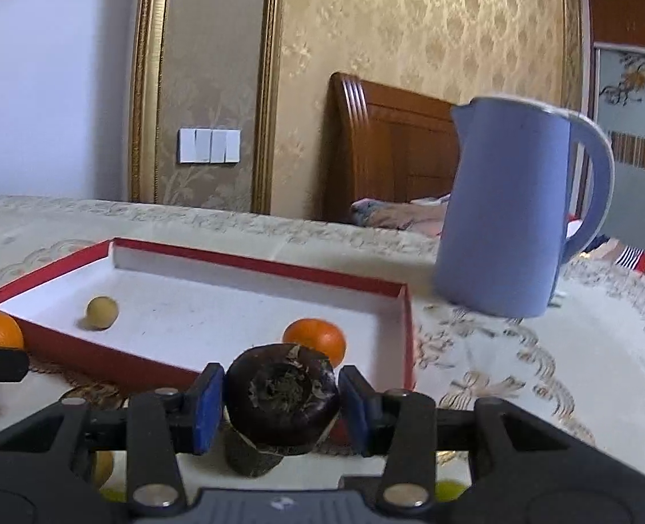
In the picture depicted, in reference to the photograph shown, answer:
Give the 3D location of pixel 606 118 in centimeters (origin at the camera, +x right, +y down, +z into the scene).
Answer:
(240.4, -118.9, 283.4)

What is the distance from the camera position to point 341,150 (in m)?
1.308

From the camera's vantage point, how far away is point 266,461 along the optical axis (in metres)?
0.196

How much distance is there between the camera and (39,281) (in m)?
0.323

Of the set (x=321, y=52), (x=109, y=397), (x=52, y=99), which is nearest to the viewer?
(x=109, y=397)

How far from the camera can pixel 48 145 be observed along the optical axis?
876mm

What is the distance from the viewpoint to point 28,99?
806mm

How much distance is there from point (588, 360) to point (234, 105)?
40.19 inches

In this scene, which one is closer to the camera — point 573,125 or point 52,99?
point 573,125

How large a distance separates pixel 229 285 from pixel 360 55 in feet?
3.934

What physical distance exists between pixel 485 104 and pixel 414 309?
0.228m

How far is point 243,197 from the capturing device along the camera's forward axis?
46.37 inches

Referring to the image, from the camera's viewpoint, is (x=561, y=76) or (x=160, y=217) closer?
(x=160, y=217)

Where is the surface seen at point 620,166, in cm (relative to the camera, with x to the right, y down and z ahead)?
(246.8, -78.1, 280.9)

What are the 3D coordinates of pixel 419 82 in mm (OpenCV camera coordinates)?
(392, -699, 1538)

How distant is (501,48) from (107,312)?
2.179 metres

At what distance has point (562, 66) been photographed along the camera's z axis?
2288 millimetres

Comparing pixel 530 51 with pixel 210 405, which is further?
pixel 530 51

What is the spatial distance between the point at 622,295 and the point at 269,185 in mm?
951

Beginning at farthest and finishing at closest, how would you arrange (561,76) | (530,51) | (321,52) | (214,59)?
(561,76) > (530,51) > (321,52) > (214,59)

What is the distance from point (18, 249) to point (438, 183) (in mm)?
1415

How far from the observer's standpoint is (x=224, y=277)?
41.2 centimetres

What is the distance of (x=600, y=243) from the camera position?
6.056 ft
